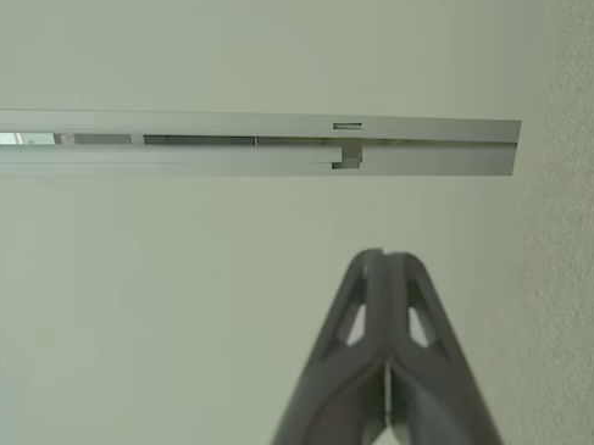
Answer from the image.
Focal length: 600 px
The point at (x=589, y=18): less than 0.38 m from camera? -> Yes.
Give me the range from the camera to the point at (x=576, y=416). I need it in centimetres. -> 29.6 cm.
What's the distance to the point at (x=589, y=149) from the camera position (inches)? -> 11.1 in.
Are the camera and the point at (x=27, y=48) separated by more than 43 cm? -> Yes.
